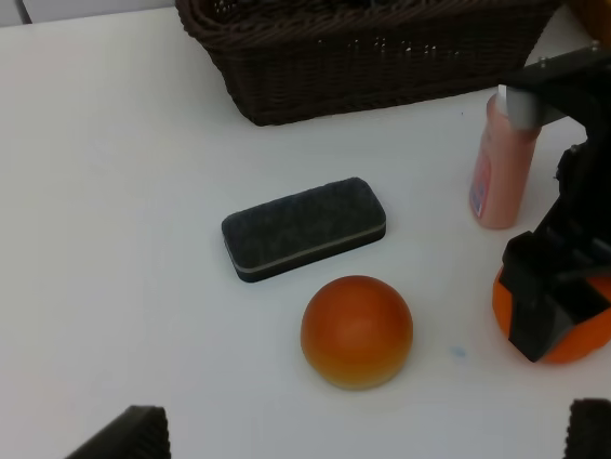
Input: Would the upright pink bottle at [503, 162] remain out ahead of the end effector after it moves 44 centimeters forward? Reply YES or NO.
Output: NO
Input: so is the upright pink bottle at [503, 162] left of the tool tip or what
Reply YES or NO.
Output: NO
